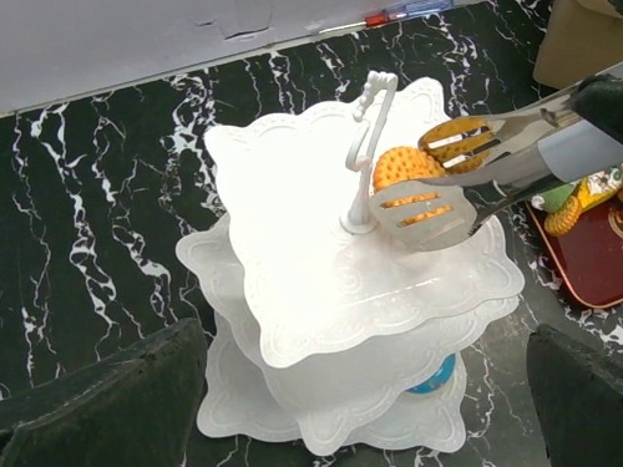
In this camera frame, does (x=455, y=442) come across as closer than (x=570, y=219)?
Yes

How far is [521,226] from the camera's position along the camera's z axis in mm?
580

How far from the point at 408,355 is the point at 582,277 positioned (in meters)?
0.280

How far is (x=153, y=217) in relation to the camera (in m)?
0.599

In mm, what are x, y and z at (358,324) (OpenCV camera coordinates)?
(25, 47, 278)

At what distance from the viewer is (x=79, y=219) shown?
1.967 ft

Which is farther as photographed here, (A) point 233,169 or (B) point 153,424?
(A) point 233,169

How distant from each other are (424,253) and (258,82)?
43.5 cm

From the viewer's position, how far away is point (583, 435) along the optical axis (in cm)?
10.0

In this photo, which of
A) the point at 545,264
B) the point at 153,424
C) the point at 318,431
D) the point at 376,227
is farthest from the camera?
the point at 545,264

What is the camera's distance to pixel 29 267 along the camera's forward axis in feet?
1.903

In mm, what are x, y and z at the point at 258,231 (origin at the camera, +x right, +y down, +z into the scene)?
(-27, -1, 296)

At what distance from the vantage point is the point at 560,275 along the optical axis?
21.41 inches

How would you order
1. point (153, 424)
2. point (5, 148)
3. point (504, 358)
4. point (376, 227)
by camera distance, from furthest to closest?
point (5, 148) → point (504, 358) → point (376, 227) → point (153, 424)

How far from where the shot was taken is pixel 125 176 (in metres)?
0.620

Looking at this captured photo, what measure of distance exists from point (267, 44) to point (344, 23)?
10.2cm

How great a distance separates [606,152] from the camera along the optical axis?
161 millimetres

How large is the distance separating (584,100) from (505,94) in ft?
1.788

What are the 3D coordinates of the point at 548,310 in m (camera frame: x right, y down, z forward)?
(0.251, 0.081, 0.541)

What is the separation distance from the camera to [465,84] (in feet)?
2.158

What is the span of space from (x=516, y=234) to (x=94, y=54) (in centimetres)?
51.5

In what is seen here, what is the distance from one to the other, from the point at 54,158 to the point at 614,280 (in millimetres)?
628

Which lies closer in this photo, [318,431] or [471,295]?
[471,295]
